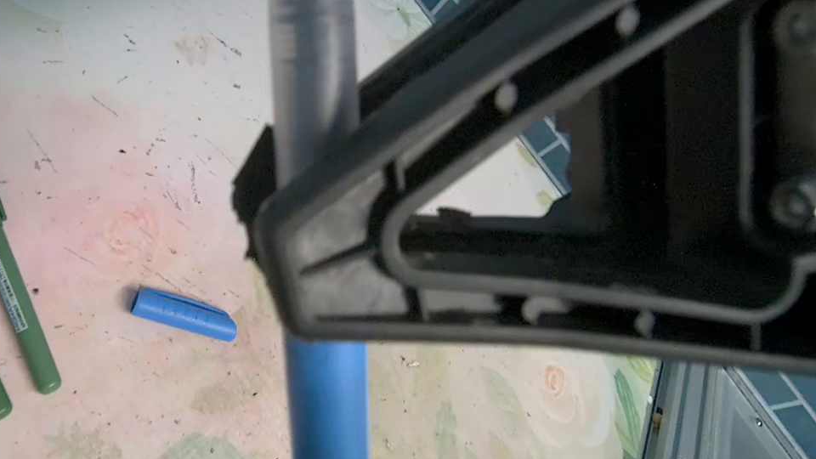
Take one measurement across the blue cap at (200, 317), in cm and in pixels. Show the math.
Real span: about 5.7 cm
Edges: (134, 299), (236, 328)
Apparent span = sqrt((236 - 134)^2 + (328 - 299)^2) = 106 px
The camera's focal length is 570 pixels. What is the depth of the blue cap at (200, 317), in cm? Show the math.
Distance = focal length * real span / apparent span = 570 * 5.7 / 106 = 30.7 cm
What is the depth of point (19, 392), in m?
0.265
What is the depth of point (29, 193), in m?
0.307
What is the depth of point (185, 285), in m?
0.338
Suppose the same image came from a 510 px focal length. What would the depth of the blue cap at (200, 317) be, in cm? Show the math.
Distance = focal length * real span / apparent span = 510 * 5.7 / 106 = 27.4 cm
